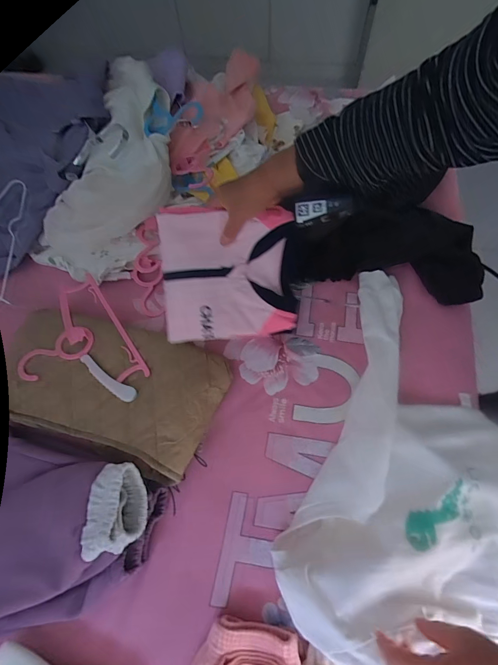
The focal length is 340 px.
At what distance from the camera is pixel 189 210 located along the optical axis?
0.449 metres

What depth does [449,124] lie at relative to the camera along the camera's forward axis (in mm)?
291

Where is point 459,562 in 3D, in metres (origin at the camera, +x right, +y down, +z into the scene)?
(0.251, 0.273, 0.405)

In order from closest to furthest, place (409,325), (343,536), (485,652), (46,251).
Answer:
(485,652)
(343,536)
(409,325)
(46,251)

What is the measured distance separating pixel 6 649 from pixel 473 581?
538 mm

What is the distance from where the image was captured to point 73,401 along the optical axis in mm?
478

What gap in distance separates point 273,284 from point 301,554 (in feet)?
1.115

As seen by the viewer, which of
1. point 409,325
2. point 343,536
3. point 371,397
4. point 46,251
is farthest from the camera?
point 46,251

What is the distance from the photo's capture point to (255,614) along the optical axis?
40.3 centimetres

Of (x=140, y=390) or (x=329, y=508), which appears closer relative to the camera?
(x=329, y=508)

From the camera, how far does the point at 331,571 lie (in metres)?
0.377

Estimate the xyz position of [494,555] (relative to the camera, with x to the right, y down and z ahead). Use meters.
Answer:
(0.300, 0.273, 0.416)

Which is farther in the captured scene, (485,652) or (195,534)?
(195,534)

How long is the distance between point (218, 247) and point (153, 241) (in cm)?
17.3

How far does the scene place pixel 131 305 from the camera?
1.876ft

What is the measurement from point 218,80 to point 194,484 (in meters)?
0.904

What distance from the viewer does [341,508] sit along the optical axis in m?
0.414

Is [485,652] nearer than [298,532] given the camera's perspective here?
Yes

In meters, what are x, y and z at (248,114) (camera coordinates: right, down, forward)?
(0.000, -0.414, 0.646)

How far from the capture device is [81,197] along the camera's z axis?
21.71 inches

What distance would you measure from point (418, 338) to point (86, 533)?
1.688 feet

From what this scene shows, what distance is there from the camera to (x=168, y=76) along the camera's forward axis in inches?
27.62

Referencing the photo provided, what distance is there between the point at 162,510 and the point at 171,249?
34.4cm
